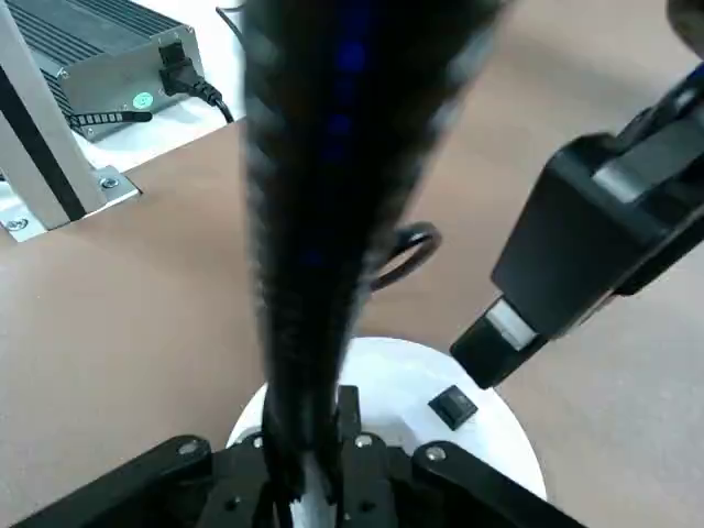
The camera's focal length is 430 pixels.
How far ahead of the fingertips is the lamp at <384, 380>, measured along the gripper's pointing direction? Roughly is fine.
The lamp at <384, 380> is 5cm ahead.

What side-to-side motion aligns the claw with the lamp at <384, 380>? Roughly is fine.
From here, 2cm right.

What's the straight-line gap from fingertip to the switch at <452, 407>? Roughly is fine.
7cm from the fingertips.

